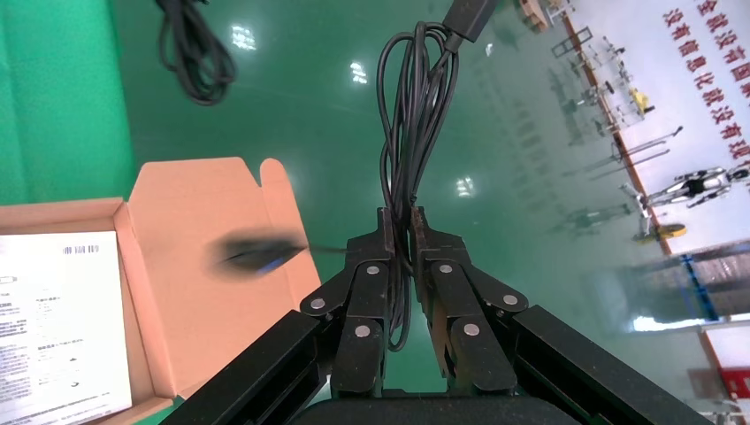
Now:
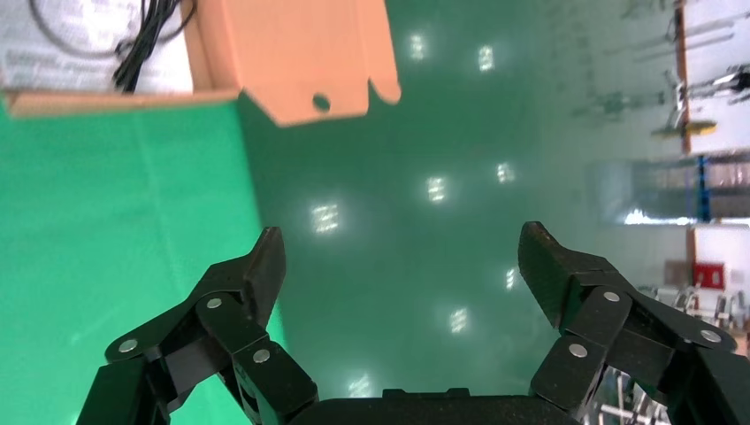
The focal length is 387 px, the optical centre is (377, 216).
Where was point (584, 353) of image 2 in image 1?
on the gripper
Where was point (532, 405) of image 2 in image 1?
on the gripper
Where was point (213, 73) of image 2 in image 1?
[154, 381]
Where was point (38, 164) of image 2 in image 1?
out of view
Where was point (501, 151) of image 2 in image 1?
hidden
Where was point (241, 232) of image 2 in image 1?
out of view
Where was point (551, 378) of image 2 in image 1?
on the gripper
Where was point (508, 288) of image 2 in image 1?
out of view
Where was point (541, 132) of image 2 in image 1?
hidden
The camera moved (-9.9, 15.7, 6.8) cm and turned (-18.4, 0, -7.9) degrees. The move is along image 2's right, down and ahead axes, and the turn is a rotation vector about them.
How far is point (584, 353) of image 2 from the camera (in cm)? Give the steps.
Match in image 1: it moves with the camera, so can't triangulate
Depth ≈ 8.1 cm
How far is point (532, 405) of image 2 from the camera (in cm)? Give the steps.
Match in image 1: it moves with the camera, so can't triangulate
Depth ≈ 6.7 cm
